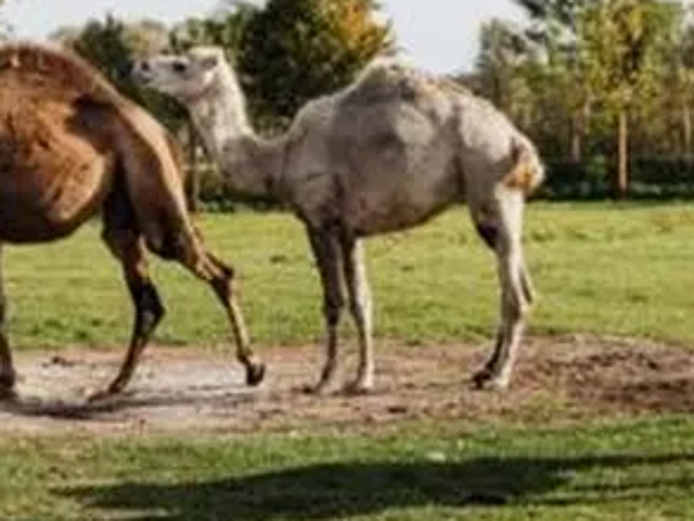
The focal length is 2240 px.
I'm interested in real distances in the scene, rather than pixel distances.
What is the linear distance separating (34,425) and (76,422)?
0.30 metres

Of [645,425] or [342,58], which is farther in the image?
[342,58]

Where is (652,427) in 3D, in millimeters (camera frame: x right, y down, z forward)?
(1894, 1035, 13852)

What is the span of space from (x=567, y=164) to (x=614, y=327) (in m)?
32.6

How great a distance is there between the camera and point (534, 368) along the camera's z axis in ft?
57.4

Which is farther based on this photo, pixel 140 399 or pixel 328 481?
pixel 140 399

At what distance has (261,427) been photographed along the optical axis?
14.6 metres

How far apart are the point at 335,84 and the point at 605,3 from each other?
1193 centimetres

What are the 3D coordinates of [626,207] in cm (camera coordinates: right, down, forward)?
(573, -109, 4568)

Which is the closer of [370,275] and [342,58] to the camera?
[370,275]

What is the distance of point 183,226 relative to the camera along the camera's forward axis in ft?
55.3

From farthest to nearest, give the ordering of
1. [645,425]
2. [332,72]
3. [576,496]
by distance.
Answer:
1. [332,72]
2. [645,425]
3. [576,496]

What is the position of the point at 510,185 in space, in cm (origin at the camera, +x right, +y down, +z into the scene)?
(122, -55, 1660)

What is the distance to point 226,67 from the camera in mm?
17375

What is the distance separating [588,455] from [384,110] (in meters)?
4.67

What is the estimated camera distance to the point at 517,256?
16.6m

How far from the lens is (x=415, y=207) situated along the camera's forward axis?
16675 millimetres

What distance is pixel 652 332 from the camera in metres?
20.0

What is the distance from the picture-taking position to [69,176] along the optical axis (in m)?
16.4

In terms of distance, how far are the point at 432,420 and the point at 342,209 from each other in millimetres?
2552

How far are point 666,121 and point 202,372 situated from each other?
1451 inches

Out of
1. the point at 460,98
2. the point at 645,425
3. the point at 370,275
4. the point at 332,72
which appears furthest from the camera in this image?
the point at 332,72

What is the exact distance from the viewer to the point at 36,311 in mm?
21937
